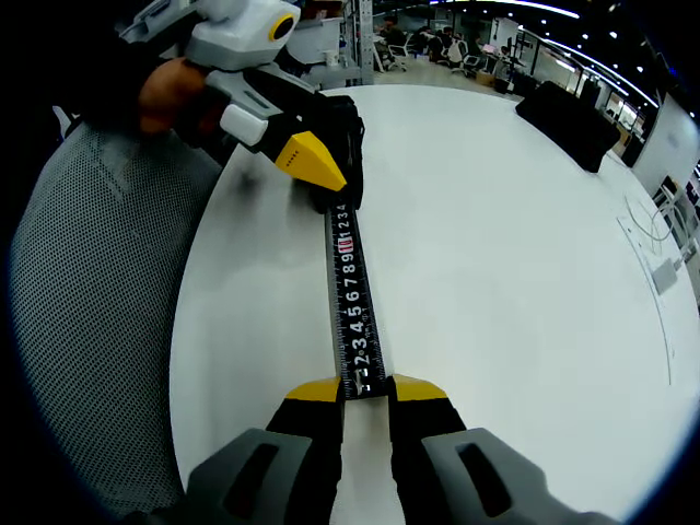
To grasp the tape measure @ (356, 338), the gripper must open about 0.9 inches.
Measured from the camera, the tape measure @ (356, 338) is 5.0 inches away.
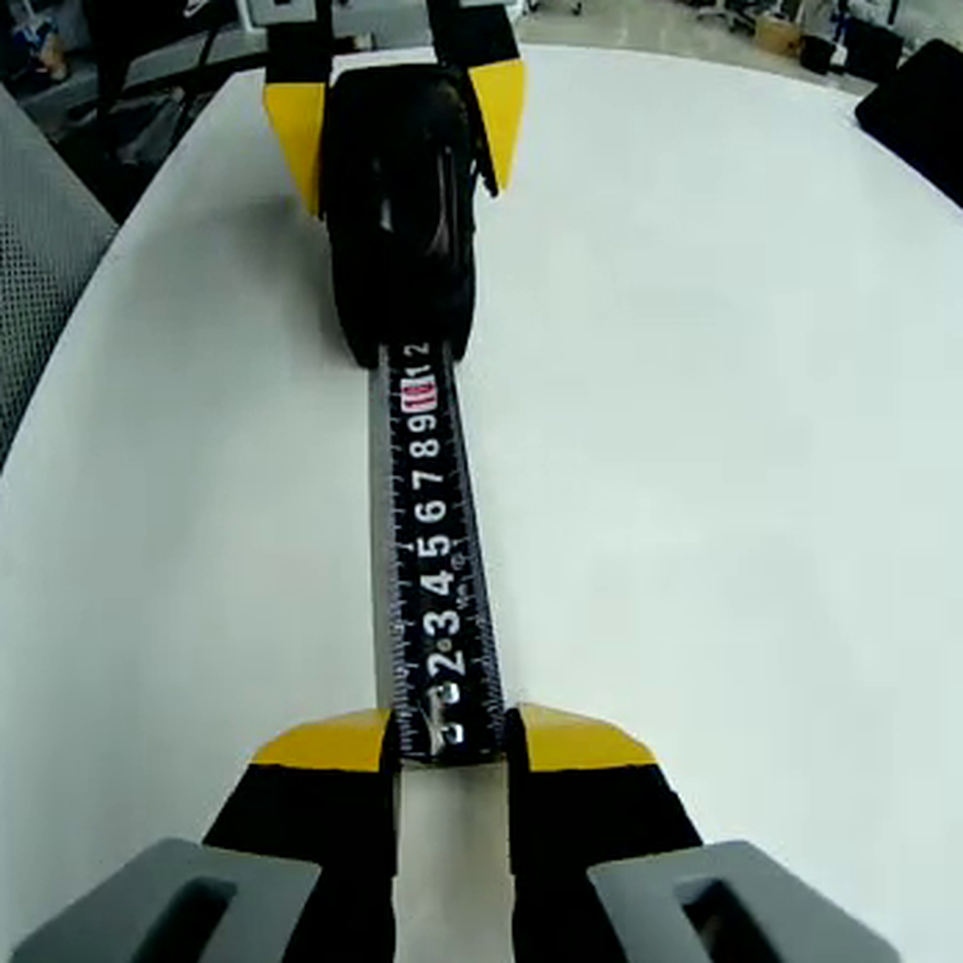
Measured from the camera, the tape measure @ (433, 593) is 5.3 inches away.
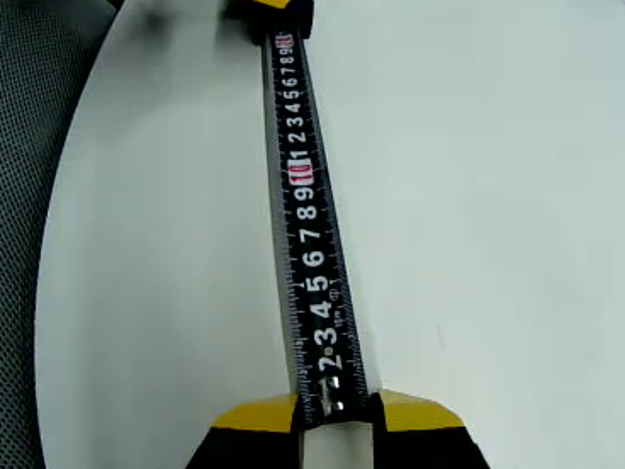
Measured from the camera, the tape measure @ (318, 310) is 5.0 inches away.
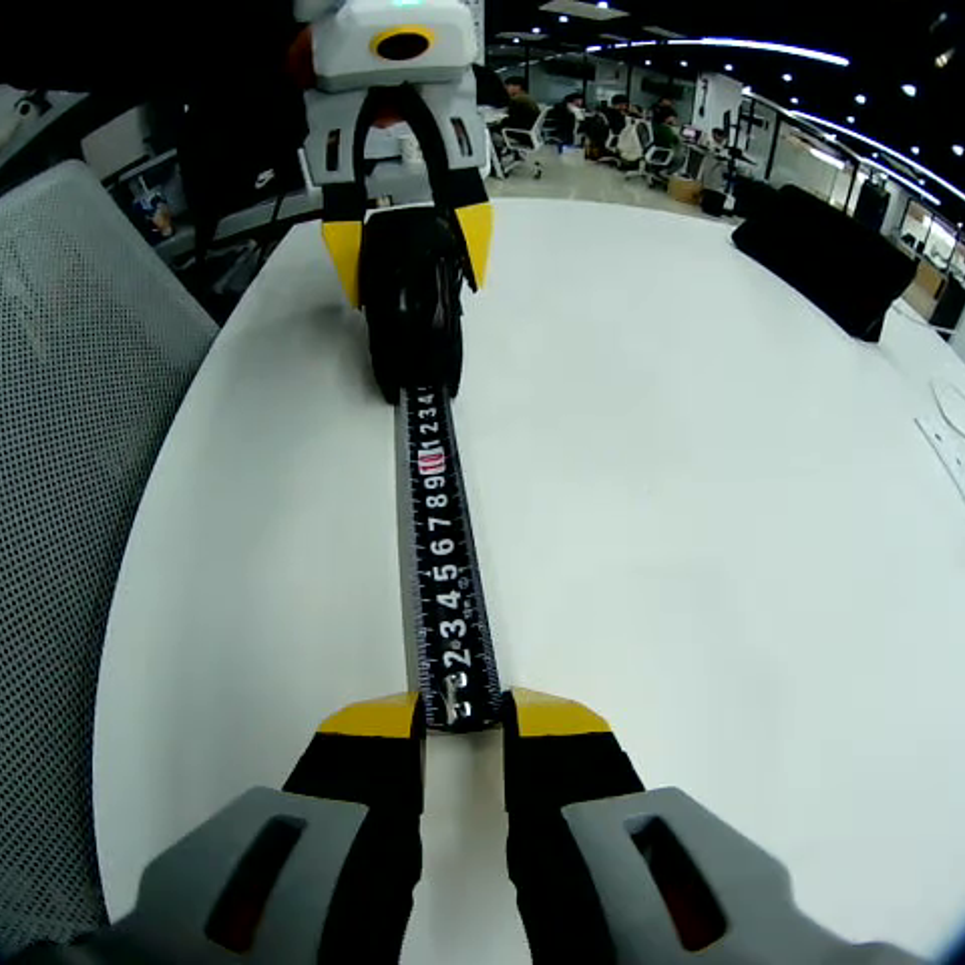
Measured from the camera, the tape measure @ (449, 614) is 5.3 inches away.
